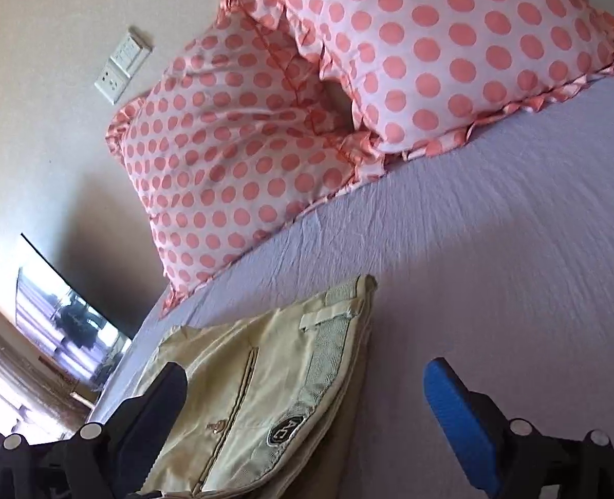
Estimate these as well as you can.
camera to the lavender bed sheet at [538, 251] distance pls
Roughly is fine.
Around 15 centimeters
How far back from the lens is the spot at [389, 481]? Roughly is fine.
Around 12 centimeters
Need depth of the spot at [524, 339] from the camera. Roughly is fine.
Around 12 centimeters
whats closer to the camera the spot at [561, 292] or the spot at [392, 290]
The spot at [561, 292]
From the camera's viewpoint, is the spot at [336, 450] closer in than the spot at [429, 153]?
Yes
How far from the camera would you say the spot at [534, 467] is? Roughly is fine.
Around 5 centimeters
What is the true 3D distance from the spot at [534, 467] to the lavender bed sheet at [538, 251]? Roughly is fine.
Around 14 centimeters
